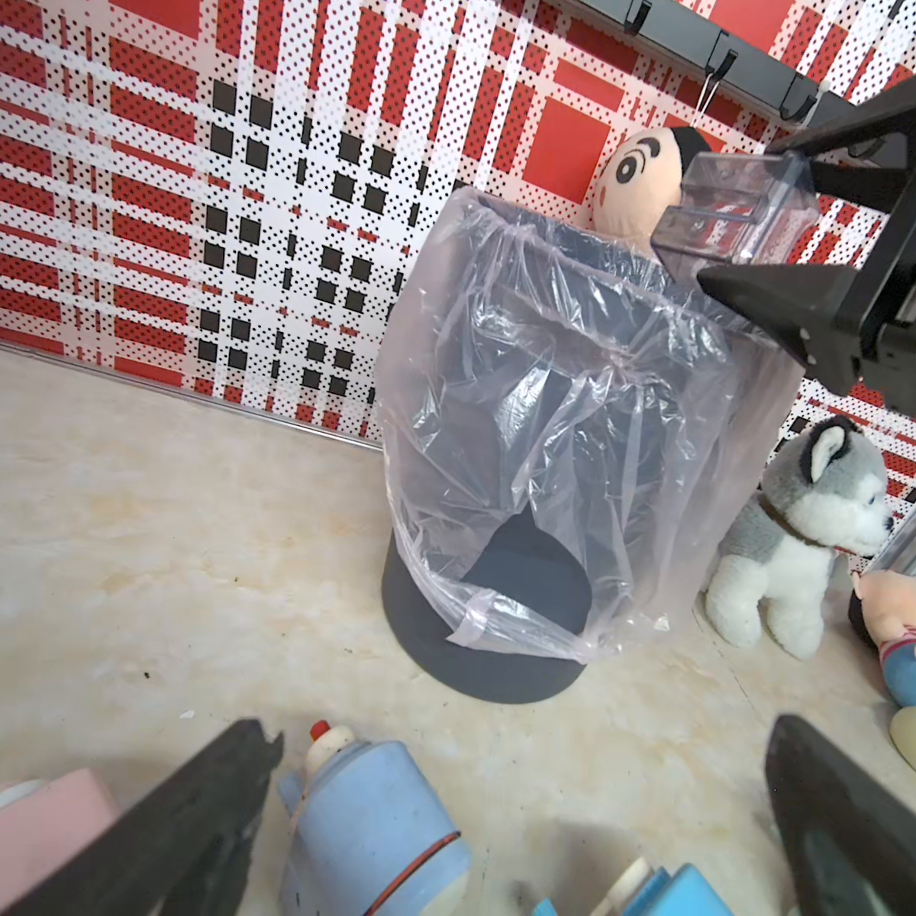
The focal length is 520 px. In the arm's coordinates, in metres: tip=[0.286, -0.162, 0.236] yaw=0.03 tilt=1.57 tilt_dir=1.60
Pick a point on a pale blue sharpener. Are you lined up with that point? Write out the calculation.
Pale blue sharpener: at (366, 826)
Where the gripper would land if lowered straight down: below the picture
Gap right in the picture ≈ -0.008 m
Gap up in the picture ≈ 0.061 m
Picture right, in the arm's axes = (cos(yaw), sin(yaw)) = (cos(0.03), sin(0.03)) = (1.000, 0.030)
Picture up, in the arm's axes = (-sin(yaw), cos(yaw)) = (-0.030, 1.000)
Move = gap right × picture right + gap up × picture up = -0.008 × (1.000, 0.030) + 0.061 × (-0.030, 1.000) = (-0.010, 0.061) m
Target = tip + move = (0.286, -0.162) + (-0.010, 0.061) = (0.276, -0.101) m
Distance to move = √((-0.010)² + 0.061²) = 0.062 m
Lined up (within 0.02 m)? 0.062 ≥ 0.02, so no
